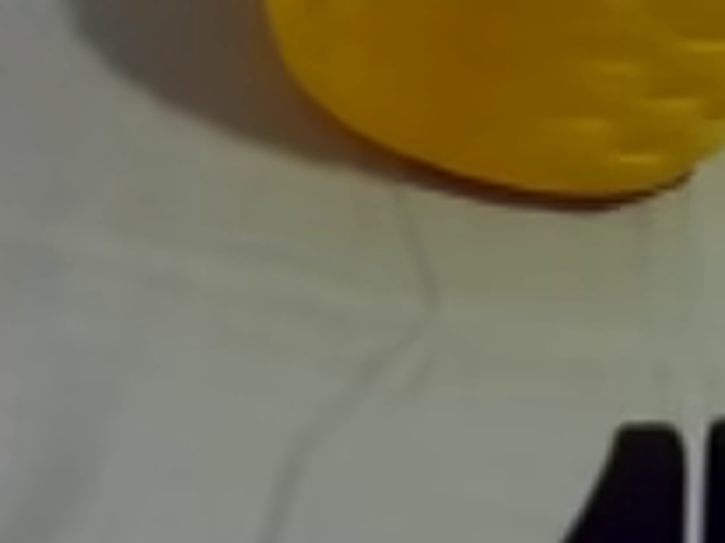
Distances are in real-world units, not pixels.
The segment joining pixel <19, 474> and pixel <429, 520> has a length of 10cm.
The segment joining pixel <166, 282> and pixel <478, 369> has a length of 9cm.
The segment joining pixel <197, 383> and pixel <632, 397> has a length of 12cm.
The camera sees pixel <429, 520> at a depth of 33cm.
